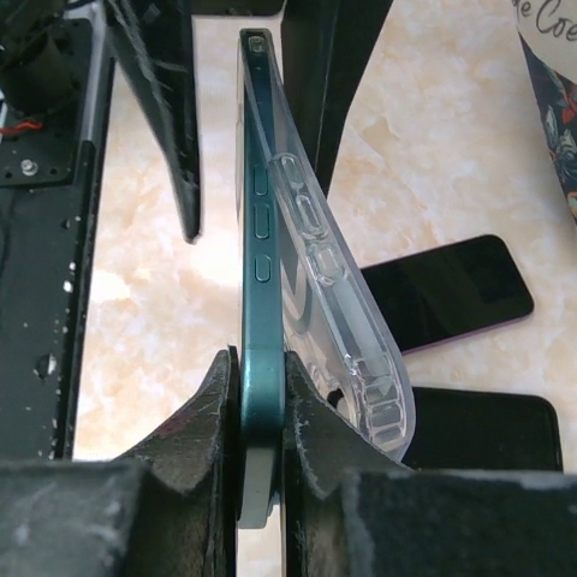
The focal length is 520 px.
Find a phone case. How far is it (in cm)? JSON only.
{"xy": [335, 327], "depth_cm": 12.3}
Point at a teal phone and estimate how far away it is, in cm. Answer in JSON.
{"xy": [261, 403], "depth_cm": 10.1}
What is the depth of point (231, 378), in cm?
11.7
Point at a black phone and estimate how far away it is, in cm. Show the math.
Position in the image: (448, 291)
Opposite edges: (436, 249), (461, 334)
Size in pixels = √((461 - 436)² + (334 - 249)²) = 89 px
True size ≈ 6.8 cm
Distance = focal length · true size / size in pixels = 520 · 6.8 / 89 = 39.7 cm
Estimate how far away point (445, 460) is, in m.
0.337
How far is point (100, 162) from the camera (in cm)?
46.5
